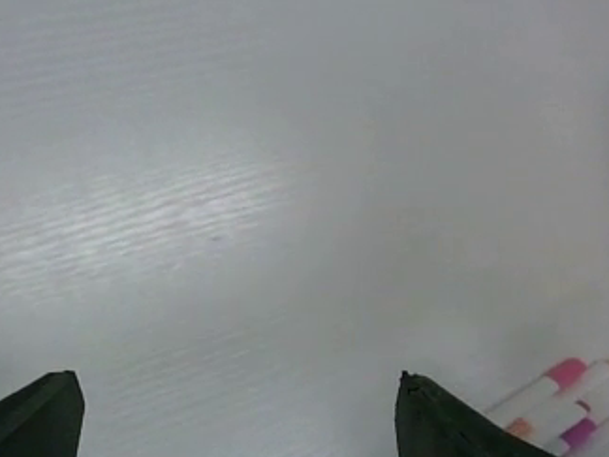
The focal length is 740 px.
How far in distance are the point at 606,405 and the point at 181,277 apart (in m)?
0.325

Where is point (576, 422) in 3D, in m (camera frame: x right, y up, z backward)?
(0.175, -0.125, -0.473)

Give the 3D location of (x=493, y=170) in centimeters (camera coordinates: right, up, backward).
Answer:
(11.2, 3.4, -45.0)

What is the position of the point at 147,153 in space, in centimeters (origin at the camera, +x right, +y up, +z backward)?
(-7.0, 3.3, -32.8)

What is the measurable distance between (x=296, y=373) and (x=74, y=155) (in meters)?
0.149

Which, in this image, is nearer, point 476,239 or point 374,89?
point 374,89

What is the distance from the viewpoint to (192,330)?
0.334 m

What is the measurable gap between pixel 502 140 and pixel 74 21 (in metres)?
0.260

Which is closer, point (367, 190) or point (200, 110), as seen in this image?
point (200, 110)

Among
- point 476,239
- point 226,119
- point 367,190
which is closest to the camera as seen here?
point 226,119

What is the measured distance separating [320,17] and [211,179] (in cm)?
10.6

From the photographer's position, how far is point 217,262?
343mm

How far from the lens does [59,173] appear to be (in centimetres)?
30.5

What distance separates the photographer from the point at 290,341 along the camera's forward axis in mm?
363

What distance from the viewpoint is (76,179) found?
30.9cm

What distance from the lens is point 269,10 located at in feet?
1.210

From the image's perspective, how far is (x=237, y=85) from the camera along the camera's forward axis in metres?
0.356

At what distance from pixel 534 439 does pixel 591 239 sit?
0.457 feet

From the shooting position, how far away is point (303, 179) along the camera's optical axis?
0.373 metres

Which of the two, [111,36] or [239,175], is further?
[239,175]

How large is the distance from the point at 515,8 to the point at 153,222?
0.275 metres

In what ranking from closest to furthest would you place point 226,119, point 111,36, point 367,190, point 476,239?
point 111,36 → point 226,119 → point 367,190 → point 476,239

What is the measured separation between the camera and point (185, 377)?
33.0 cm
